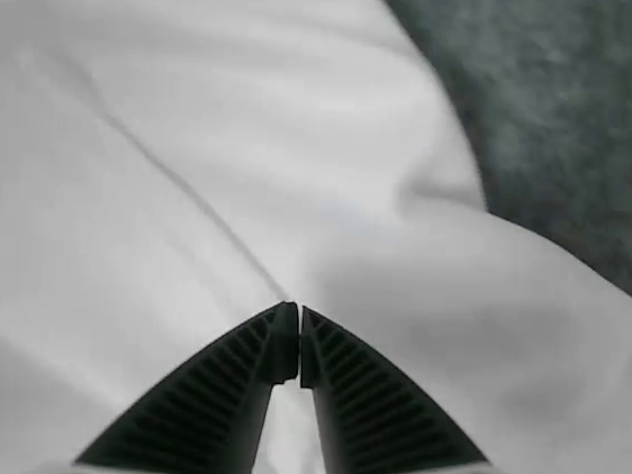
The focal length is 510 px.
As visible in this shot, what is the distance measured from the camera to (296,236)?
0.145 metres

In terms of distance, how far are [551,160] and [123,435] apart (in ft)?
0.417

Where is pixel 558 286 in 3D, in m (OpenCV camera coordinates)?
(0.074, 0.015, 0.154)

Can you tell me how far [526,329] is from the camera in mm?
154

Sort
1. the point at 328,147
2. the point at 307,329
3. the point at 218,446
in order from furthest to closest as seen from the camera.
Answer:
the point at 328,147, the point at 307,329, the point at 218,446

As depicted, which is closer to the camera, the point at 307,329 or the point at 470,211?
the point at 307,329

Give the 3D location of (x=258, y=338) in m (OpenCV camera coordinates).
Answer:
(-0.013, 0.023, 0.116)

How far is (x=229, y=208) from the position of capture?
147 millimetres

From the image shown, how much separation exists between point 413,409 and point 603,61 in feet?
0.353

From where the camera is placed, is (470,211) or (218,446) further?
(470,211)

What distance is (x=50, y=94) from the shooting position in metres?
0.138

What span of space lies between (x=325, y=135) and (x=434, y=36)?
0.127ft

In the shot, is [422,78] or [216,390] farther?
[422,78]

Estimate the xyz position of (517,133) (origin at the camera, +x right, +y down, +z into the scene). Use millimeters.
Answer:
(57, -29, 141)

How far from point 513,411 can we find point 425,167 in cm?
8.3

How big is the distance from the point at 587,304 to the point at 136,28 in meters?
0.153

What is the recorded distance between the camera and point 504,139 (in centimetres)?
14.1

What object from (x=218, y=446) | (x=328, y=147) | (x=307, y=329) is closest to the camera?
(x=218, y=446)

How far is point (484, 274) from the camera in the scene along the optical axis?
0.483 ft

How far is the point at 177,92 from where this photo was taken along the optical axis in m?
0.140

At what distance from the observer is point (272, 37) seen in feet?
0.440

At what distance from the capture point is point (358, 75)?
0.136 m

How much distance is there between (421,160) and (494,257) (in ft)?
0.120
